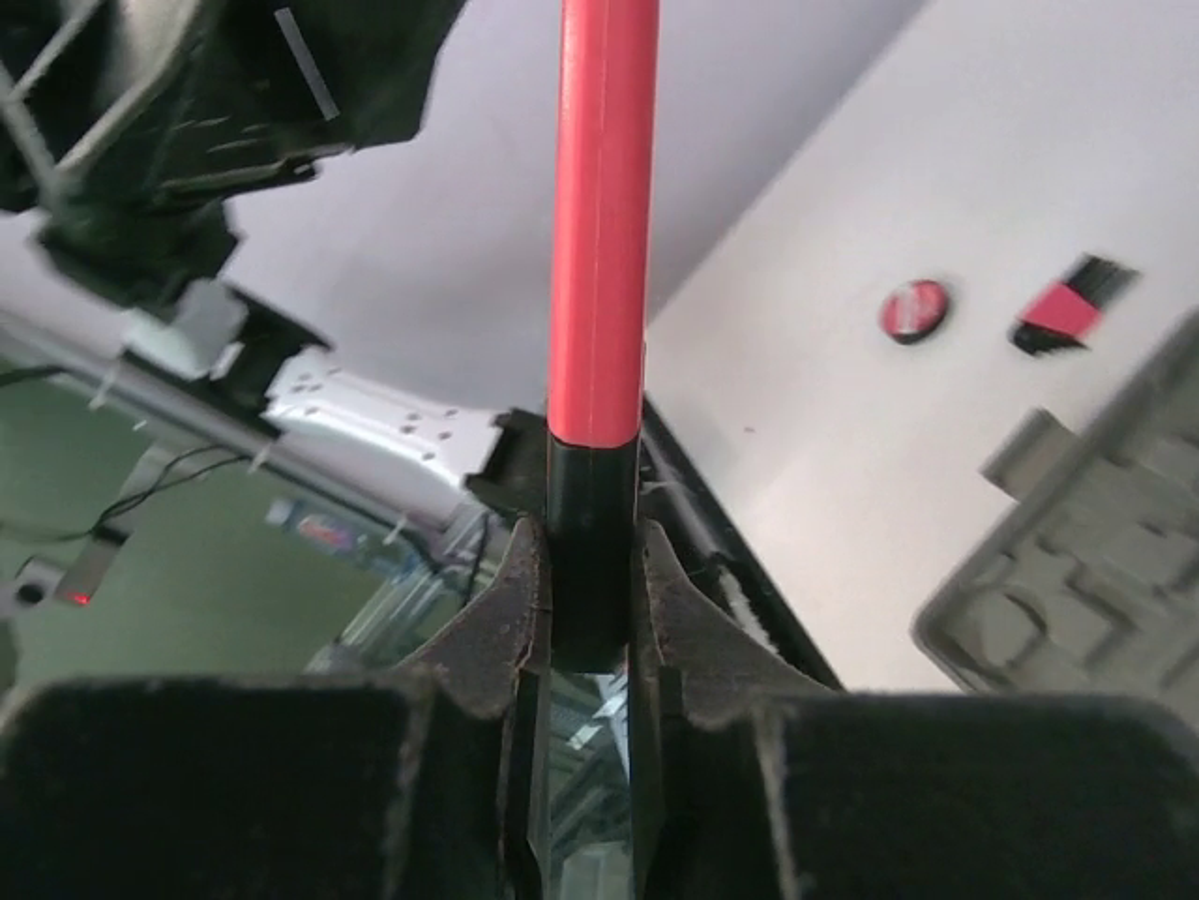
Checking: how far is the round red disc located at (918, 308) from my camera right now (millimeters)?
462
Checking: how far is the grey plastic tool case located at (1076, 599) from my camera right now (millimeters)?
310
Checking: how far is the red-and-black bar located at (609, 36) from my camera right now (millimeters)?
102
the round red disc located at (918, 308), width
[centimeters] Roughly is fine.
4
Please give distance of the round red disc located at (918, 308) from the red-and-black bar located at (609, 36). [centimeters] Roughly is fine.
41
